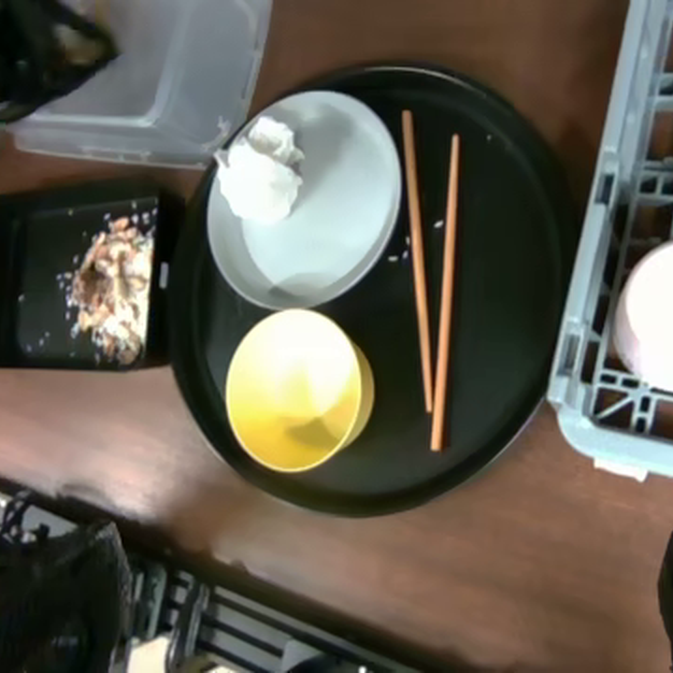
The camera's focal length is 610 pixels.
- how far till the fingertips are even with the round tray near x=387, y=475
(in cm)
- About 30.8 centimeters, forward only.
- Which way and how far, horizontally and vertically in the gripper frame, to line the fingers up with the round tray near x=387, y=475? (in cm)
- Go 0.3 centimeters to the left and 22.1 centimeters down.
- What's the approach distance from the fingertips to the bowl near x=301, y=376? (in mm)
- Around 363 millimeters forward.
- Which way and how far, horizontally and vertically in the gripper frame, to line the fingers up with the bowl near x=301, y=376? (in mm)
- The alignment correction needed for the bowl near x=301, y=376 in the gripper's own frame is 73 millimeters to the left and 165 millimeters down.
